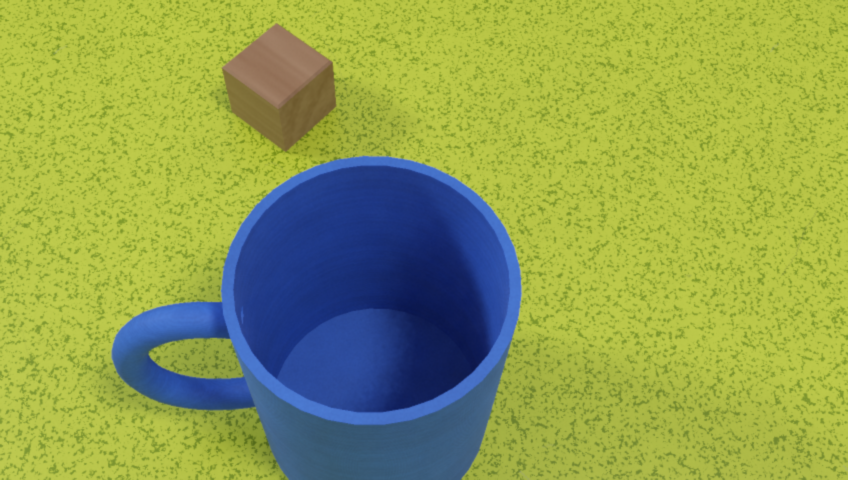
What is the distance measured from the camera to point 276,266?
0.909 ft

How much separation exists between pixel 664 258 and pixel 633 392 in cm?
5.6

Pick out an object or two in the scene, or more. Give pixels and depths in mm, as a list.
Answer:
- mug (353, 323): 336 mm

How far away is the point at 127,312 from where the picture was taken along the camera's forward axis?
1.113ft

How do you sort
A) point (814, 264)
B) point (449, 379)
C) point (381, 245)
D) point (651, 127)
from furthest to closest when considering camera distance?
point (651, 127) > point (814, 264) > point (449, 379) > point (381, 245)

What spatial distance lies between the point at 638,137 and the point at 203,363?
0.193m

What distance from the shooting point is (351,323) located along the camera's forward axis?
336 mm

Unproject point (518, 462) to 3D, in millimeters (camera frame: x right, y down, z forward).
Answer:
(32, 75, 317)

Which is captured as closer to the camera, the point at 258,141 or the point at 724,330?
the point at 724,330

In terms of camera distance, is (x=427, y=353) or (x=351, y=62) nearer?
(x=427, y=353)

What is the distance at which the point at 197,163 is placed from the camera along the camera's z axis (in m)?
0.371

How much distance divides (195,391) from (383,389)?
0.213 ft

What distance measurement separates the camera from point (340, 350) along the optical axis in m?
0.330

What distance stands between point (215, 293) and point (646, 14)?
0.732ft

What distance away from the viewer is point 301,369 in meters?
0.327

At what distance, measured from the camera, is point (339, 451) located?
244 mm

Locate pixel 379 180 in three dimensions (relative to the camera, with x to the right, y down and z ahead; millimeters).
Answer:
(-12, -17, 265)

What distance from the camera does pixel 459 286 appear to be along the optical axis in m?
0.297
